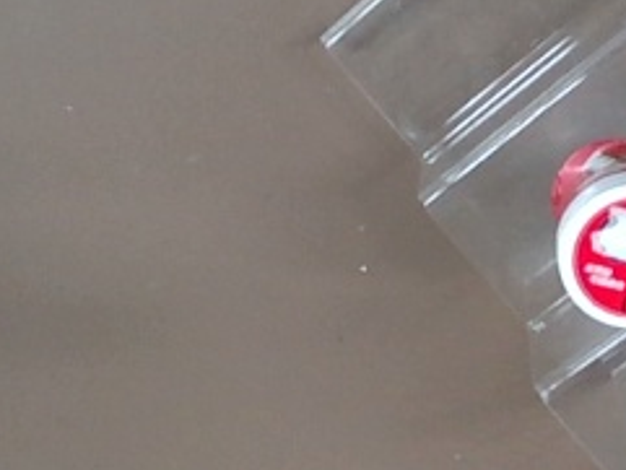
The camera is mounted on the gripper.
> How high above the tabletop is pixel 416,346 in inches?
0.0 in.
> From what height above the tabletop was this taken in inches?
20.1 in.
